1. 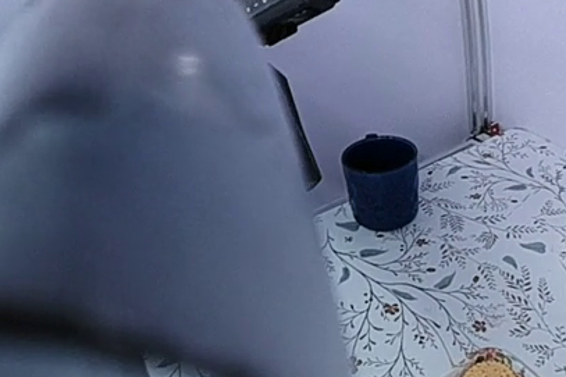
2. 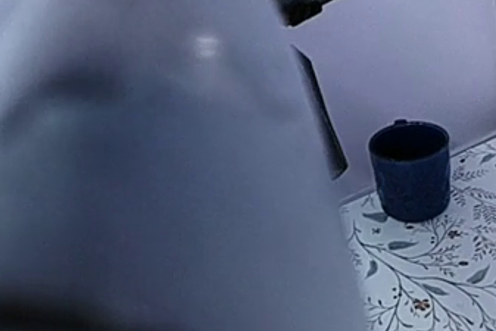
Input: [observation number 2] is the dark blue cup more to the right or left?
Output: Right
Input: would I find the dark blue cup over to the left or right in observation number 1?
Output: Right
